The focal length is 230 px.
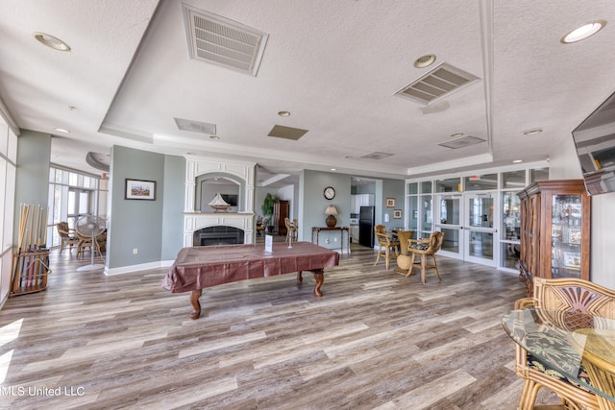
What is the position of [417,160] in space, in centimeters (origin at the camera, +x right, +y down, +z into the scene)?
(287, -115, 605)

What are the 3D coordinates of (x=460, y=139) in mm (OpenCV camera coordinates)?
(2778, -1184, 4195)

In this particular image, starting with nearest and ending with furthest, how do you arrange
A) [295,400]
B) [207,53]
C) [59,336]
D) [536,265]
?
[295,400] < [207,53] < [59,336] < [536,265]

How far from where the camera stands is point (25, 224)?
3.47 metres

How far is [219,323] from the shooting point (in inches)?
107

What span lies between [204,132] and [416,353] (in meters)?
4.38

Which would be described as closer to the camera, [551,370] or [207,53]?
[551,370]

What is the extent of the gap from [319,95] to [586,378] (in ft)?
9.48

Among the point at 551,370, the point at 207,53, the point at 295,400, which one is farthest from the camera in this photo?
the point at 207,53

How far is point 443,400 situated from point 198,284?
8.06 ft

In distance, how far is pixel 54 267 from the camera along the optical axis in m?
4.89

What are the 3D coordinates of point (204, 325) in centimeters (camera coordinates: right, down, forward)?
(-118, 138, 264)

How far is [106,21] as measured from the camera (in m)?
1.53

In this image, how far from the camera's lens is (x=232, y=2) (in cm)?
148

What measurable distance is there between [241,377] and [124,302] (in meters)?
2.41

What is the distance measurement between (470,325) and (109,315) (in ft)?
14.4

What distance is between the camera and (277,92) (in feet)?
8.64

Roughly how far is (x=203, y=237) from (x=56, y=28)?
4.50 m

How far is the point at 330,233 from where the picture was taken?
7.18 m

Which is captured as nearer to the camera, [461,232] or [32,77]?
[32,77]

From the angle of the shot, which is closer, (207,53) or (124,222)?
(207,53)

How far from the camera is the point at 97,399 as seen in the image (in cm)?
162

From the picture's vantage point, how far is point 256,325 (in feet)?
8.78
